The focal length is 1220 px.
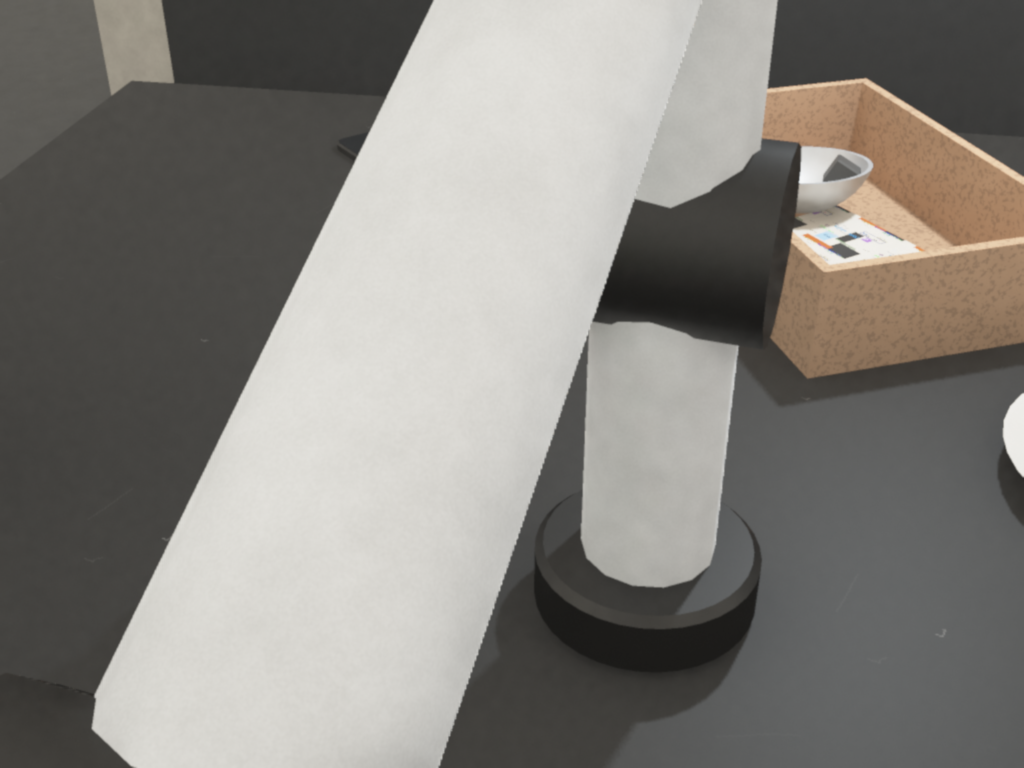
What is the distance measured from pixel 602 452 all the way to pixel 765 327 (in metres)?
0.10

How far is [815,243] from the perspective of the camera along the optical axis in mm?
858

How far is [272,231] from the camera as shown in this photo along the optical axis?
943 mm

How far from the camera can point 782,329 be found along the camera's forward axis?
789mm

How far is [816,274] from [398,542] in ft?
1.86

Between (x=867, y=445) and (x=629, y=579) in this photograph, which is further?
(x=867, y=445)

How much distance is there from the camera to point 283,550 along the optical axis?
209mm

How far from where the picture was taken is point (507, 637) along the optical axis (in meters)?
0.58

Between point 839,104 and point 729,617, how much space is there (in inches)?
23.46

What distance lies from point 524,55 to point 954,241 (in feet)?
2.41

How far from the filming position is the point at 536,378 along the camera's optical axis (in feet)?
0.79

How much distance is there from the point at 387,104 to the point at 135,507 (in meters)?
0.44

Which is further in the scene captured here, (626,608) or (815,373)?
(815,373)

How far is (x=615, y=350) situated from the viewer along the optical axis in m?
0.50

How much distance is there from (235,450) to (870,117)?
0.88 m

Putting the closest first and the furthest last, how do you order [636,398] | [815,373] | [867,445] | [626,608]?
[636,398] < [626,608] < [867,445] < [815,373]

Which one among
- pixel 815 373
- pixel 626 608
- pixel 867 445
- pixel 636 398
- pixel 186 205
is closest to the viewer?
pixel 636 398

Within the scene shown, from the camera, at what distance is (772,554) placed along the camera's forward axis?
0.63 metres

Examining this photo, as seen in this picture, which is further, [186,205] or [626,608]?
[186,205]

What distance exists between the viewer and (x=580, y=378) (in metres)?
0.77

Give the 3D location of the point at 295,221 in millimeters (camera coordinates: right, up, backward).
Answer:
(-170, 128, -958)

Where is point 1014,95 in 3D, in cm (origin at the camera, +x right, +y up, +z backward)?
(49.4, 28.4, -120.0)

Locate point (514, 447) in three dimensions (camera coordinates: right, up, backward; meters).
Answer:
(0.000, -0.012, -0.235)
